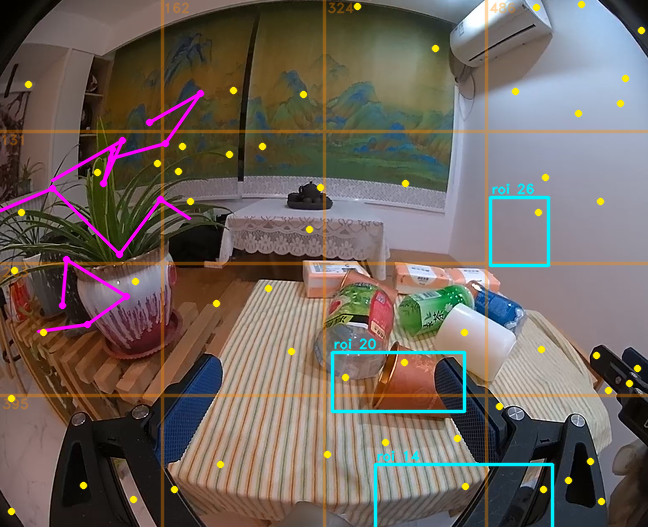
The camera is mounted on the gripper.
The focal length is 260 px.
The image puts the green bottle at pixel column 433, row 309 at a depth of three hundred fifty-two millimetres.
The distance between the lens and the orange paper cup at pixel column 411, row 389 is two hundred four millimetres.
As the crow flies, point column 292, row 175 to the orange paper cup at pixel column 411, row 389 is one thousand seven hundred nine millimetres.
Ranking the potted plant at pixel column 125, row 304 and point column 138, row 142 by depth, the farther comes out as point column 138, row 142.
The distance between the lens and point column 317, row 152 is one thousand six hundred sixty-five millimetres.
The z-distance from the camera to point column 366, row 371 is two hundred seventy-five millimetres.
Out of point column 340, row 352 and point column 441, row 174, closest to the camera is point column 340, row 352.
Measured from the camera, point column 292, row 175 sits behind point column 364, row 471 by one thousand five hundred fifty-five millimetres.
